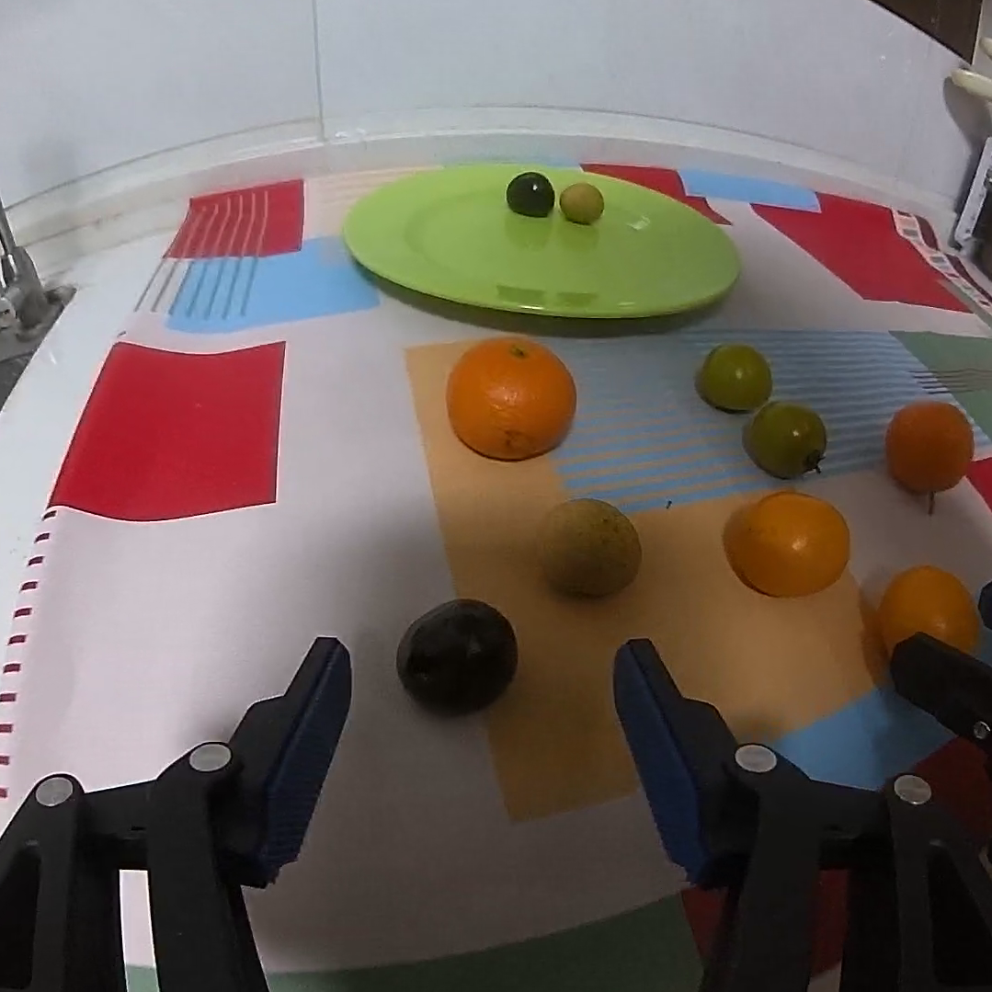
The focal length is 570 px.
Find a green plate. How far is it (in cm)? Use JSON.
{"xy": [444, 235], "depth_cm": 29.2}
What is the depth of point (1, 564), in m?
0.150
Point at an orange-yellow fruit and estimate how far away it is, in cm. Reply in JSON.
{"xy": [929, 601], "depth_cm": 12.0}
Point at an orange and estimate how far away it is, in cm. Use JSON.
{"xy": [511, 393], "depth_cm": 16.6}
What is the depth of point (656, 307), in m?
0.224
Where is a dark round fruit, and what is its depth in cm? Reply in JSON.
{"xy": [460, 655], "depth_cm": 11.8}
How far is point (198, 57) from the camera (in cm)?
26.1
